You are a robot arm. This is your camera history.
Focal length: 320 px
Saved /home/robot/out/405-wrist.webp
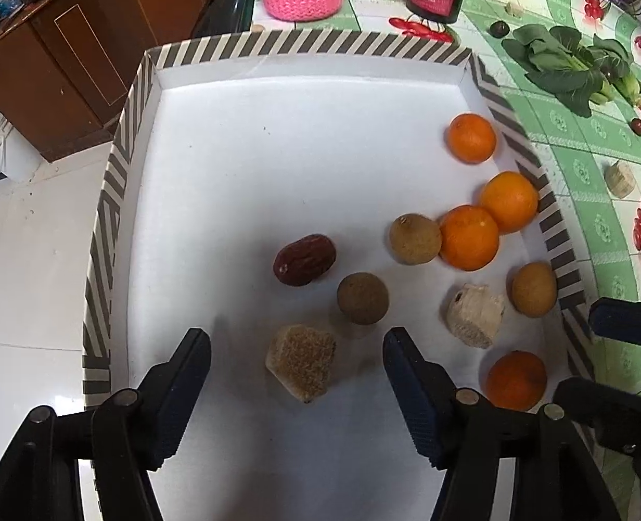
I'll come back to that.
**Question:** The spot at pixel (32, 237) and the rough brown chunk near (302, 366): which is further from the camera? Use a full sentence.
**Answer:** Of the pair the spot at pixel (32, 237) and the rough brown chunk near (302, 366), the one farther out is the spot at pixel (32, 237).

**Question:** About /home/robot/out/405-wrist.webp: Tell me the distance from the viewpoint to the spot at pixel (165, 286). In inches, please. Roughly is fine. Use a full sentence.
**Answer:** From where the picture was taken, the spot at pixel (165, 286) is about 5 inches away.

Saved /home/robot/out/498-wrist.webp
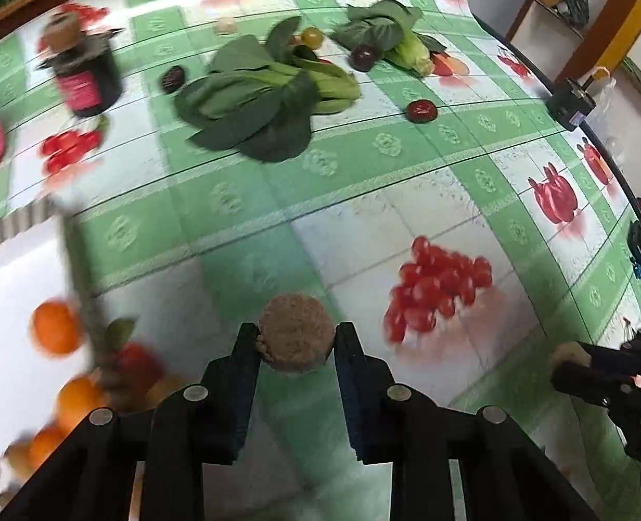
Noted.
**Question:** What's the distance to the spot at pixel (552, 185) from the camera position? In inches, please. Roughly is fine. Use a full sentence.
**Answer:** In this image, the depth of the spot at pixel (552, 185) is roughly 10 inches.

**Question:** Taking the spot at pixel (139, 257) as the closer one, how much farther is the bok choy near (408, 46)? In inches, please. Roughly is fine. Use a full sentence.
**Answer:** Depth-wise, the bok choy near (408, 46) exceeds the spot at pixel (139, 257) by 3 inches.

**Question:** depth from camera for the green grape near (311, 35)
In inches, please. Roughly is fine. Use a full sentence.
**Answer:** The camera is separated from the green grape near (311, 35) by 10 inches.

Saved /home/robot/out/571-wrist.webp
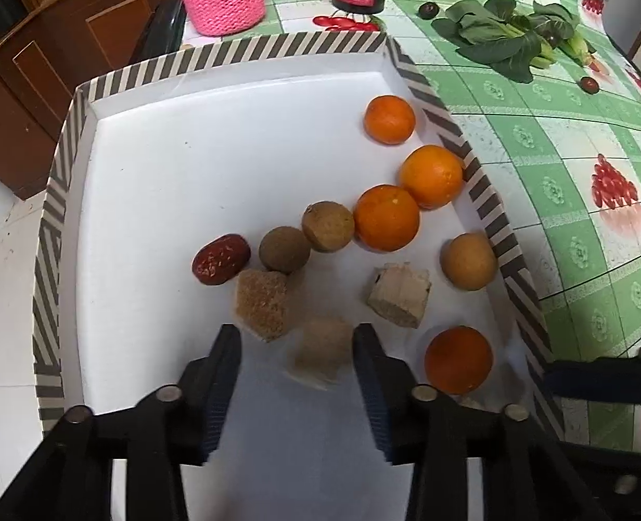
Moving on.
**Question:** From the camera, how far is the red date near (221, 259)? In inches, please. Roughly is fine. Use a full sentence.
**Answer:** From where the picture was taken, the red date near (221, 259) is about 5 inches away.

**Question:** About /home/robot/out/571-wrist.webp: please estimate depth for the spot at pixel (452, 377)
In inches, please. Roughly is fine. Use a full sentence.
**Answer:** The camera's distance to the spot at pixel (452, 377) comes out to 5 inches.

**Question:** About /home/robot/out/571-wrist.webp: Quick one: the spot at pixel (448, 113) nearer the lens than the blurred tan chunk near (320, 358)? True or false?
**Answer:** false

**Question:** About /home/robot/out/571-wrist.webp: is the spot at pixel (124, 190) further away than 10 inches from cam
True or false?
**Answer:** false

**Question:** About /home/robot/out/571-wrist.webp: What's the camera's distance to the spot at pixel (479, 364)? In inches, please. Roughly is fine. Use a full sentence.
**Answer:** The z-distance from the camera to the spot at pixel (479, 364) is 5 inches.

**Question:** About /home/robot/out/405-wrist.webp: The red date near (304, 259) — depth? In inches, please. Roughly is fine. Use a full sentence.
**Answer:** The z-distance from the camera to the red date near (304, 259) is 5 inches.

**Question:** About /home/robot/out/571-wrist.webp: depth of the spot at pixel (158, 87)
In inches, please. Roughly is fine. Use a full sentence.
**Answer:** Looking through the camera, the spot at pixel (158, 87) is about 7 inches away.

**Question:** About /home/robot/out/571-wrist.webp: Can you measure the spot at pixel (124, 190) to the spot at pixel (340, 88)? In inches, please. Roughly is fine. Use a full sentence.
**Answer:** The 3D distance between the spot at pixel (124, 190) and the spot at pixel (340, 88) comes to 6 inches.

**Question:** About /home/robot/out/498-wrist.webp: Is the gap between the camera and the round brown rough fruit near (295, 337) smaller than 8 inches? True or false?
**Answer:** true

